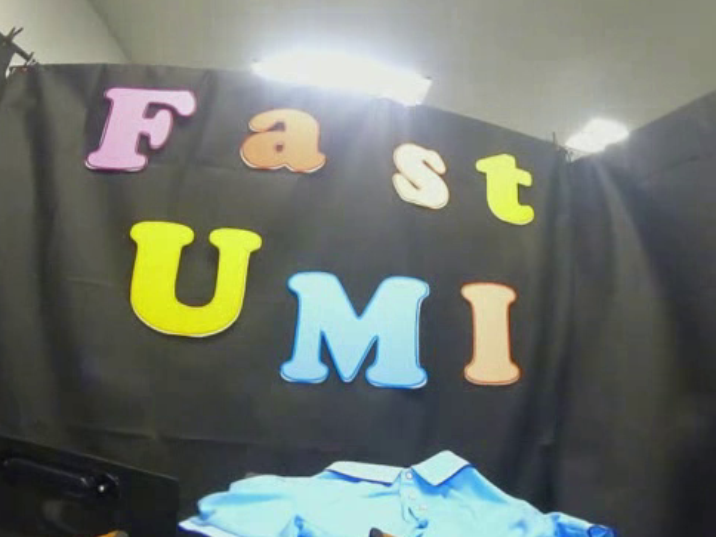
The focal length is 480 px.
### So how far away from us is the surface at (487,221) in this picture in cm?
~134 cm

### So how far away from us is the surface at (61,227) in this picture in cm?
~98 cm

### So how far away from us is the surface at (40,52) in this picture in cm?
~128 cm

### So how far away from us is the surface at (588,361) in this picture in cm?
~117 cm

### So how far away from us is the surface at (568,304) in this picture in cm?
~130 cm

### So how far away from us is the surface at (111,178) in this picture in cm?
~109 cm

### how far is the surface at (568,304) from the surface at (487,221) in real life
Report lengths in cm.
~36 cm

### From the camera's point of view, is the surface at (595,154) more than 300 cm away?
no

